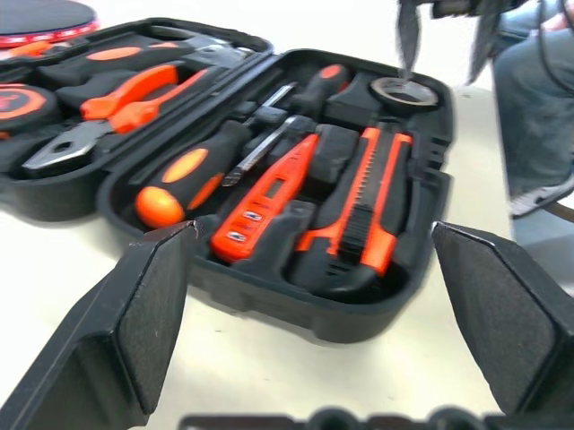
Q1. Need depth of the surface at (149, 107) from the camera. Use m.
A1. The surface at (149, 107) sits about 0.207 meters away.

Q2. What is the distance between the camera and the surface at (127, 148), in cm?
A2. About 17.6 centimeters.

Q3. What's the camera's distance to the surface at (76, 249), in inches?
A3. Somewhere near 6.4 inches.

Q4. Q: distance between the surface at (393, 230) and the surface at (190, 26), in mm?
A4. Around 294 millimeters.

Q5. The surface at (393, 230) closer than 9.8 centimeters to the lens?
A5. no

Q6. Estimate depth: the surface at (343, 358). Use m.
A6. Around 0.136 meters.

